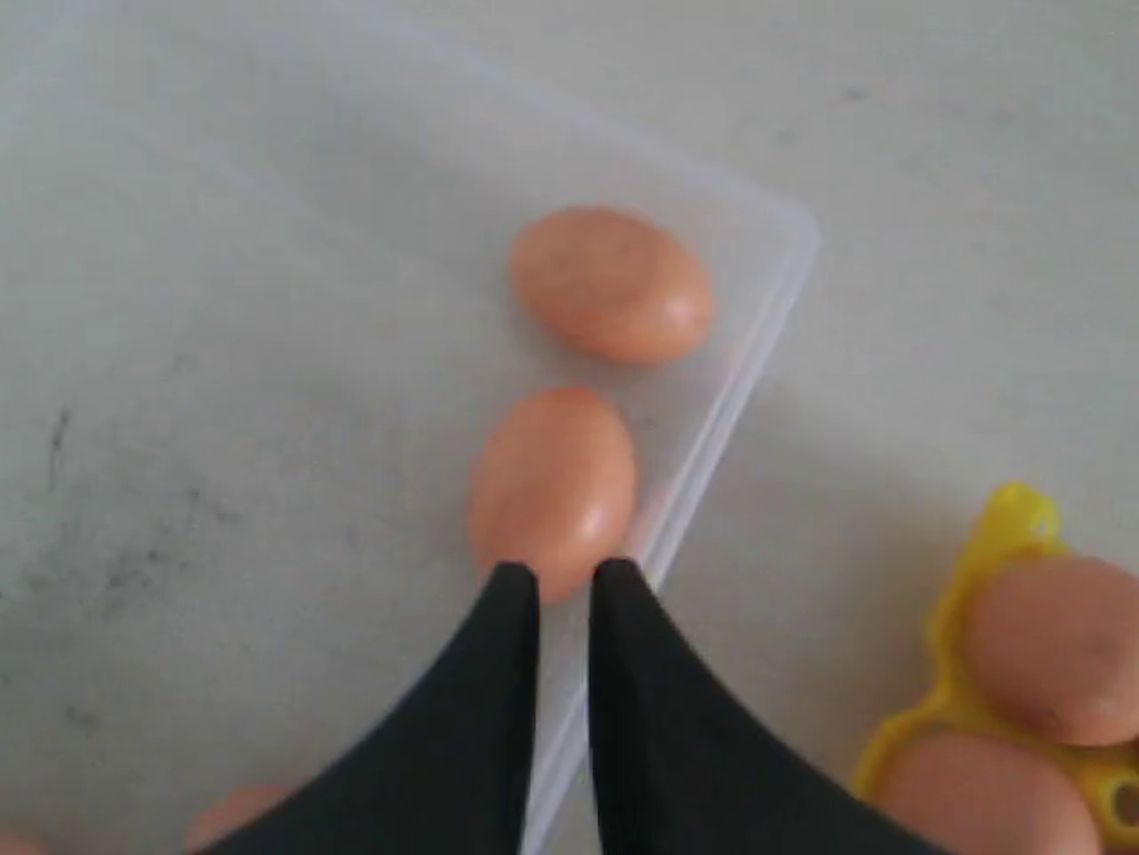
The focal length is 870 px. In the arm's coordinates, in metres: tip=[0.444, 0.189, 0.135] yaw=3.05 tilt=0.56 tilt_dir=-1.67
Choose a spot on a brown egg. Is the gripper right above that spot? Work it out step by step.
Brown egg: at (611, 284)
Where the gripper would land: (553, 602)
Gap right in the image ≈ 0.013 m
Gap up in the image ≈ 0.079 m
Image right, in the arm's axes = (cos(yaw), sin(yaw)) = (cos(3.05), sin(3.05)) = (-0.996, 0.091)
Image up, in the arm's axes = (-sin(yaw), cos(yaw)) = (-0.091, -0.996)
Move = gap right · image right + gap up · image up = 0.013 · (-0.996, 0.091) + 0.079 · (-0.091, -0.996) = (-0.020, -0.078) m
Target = tip + move = (0.444, 0.189) + (-0.020, -0.078) = (0.424, 0.111) m
Length of the move = √((-0.020)² + (-0.078)²) = 0.081 m
Lined up (within 0.02 m)? 0.081 ≥ 0.02, so no
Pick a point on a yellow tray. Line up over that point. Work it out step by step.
Yellow tray: at (1018, 524)
Where the gripper would land: (553, 602)
Gap right in the image ≈ 0.119 m
Gap up in the image ≈ 0.021 m
Image right, in the arm's axes = (cos(yaw), sin(yaw)) = (cos(3.05), sin(3.05)) = (-0.996, 0.091)
Image up, in the arm's axes = (-sin(yaw), cos(yaw)) = (-0.091, -0.996)
Move = gap right · image right + gap up · image up = 0.119 · (-0.996, 0.091) + 0.021 · (-0.091, -0.996) = (-0.120, -0.010) m
Target = tip + move = (0.444, 0.189) + (-0.120, -0.010) = (0.324, 0.179) m
Length of the move = √((-0.120)² + (-0.010)²) = 0.120 m
Lined up to begin with (within 0.02 m)? 0.120 ≥ 0.02, so no
